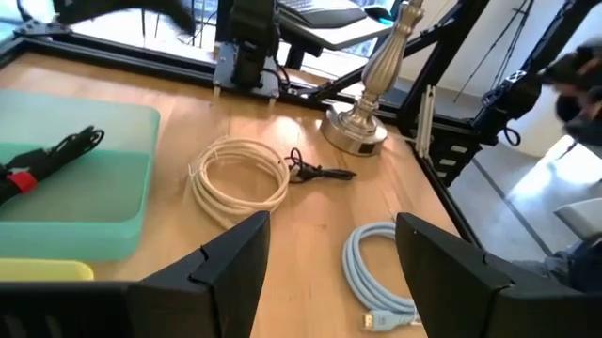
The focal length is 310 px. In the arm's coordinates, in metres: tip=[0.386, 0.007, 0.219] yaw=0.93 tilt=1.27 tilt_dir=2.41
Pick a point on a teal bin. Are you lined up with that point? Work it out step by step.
Teal bin: at (42, 233)
Where the gripper would land if it went straight down: below the picture
Error right in the picture ≈ -0.180 m
Error up in the picture ≈ 0.084 m
Picture right, in the arm's axes = (cos(yaw), sin(yaw)) = (cos(0.93), sin(0.93)) = (0.598, 0.802)
Picture up, in the arm's axes = (-sin(yaw), cos(yaw)) = (-0.802, 0.598)
Move = error right × picture right + error up × picture up = -0.180 × (0.598, 0.802) + 0.084 × (-0.802, 0.598) = (-0.175, -0.094) m
Target = tip + move = (0.386, 0.007) + (-0.175, -0.094) = (0.211, -0.087) m
Distance to move = √((-0.175)² + (-0.094)²) = 0.199 m
Lined up (within 0.02 m)? 0.199 ≥ 0.02, so no
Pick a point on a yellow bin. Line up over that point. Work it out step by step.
Yellow bin: at (20, 270)
Where the gripper would land if it went straight down: below the picture
Error right in the picture ≈ -0.175 m
Error up in the picture ≈ 0.052 m
Picture right, in the arm's axes = (cos(yaw), sin(yaw)) = (cos(0.93), sin(0.93)) = (0.598, 0.802)
Picture up, in the arm's axes = (-sin(yaw), cos(yaw)) = (-0.802, 0.598)
Move = error right × picture right + error up × picture up = -0.175 × (0.598, 0.802) + 0.052 × (-0.802, 0.598) = (-0.146, -0.109) m
Target = tip + move = (0.386, 0.007) + (-0.146, -0.109) = (0.240, -0.102) m
Distance to move = √((-0.146)² + (-0.109)²) = 0.182 m
Lined up before moving (within 0.02 m)? 0.182 ≥ 0.02, so no
